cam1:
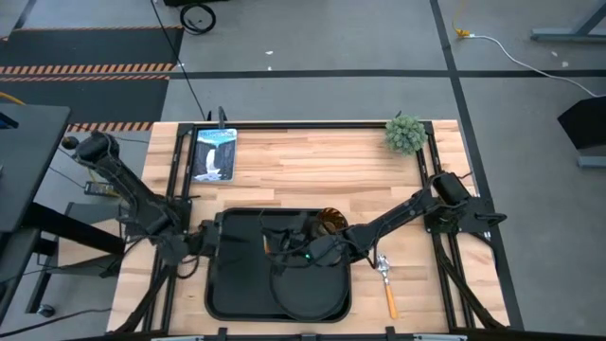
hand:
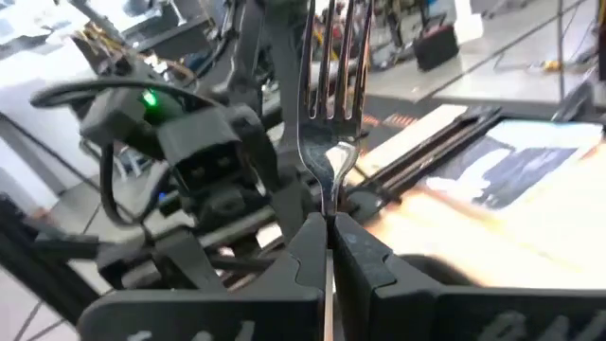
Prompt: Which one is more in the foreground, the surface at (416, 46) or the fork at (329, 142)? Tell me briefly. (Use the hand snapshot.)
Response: The fork at (329, 142) is closest.

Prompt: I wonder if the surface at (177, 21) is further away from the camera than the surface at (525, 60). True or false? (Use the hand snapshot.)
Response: true

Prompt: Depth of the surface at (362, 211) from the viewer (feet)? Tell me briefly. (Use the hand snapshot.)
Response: 1.6 feet.

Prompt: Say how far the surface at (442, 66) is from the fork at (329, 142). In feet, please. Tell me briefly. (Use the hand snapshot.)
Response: Somewhere around 13.1 feet.

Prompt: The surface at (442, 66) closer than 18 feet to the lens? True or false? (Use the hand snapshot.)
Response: true

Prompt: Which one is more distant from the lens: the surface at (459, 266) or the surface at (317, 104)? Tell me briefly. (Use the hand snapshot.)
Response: I'd go with the surface at (459, 266).

